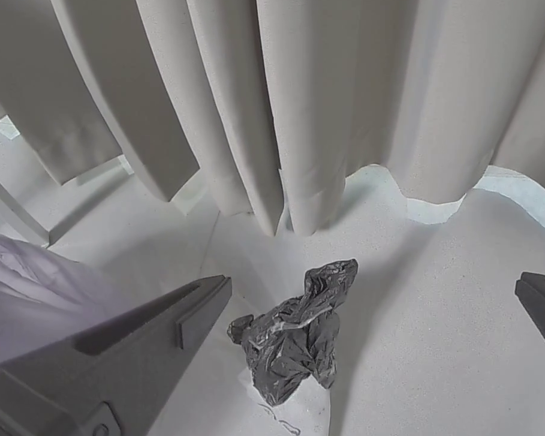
Need depth of pixel (442, 238) from the camera. [inches] Reply in plain English.
15.1 inches or so.
Please report the distance between the lens and pixel (534, 78). [inches] Reply in plain English.
Roughly 9.0 inches.
Please tell me the depth of pixel (178, 263) as seen from the camera. [inches] Reply in plain English.
The camera is 17.4 inches from pixel (178, 263).
Pixel (355, 399) and pixel (196, 255): which one is nearer to the camera? Reply in plain English.
Pretty sure it's pixel (355, 399).
What's the distance to pixel (430, 353) from the camera position? [inches] Reply in plain English.
Its depth is about 12.6 inches.
Compute the norm of the vector from pixel (196, 255) to pixel (355, 399). [inches] Reply in plain English.
10.3 inches or so.
Where along the depth axis is pixel (490, 348), counting from the camera? [inches] Reply in plain English.
Looks like 11.8 inches.
how far pixel (490, 348) from pixel (430, 353)
[inches] Reply in plain English.
Roughly 2.8 inches.
